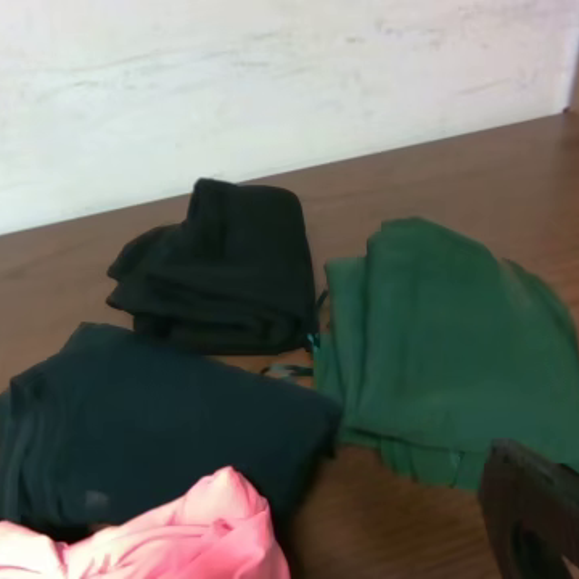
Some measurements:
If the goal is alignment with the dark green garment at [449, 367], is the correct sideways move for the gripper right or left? right
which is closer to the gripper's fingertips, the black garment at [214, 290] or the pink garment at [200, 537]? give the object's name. the pink garment
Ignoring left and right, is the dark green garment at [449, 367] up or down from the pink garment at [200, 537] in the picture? up
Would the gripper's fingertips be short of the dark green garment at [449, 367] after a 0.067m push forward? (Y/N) Y
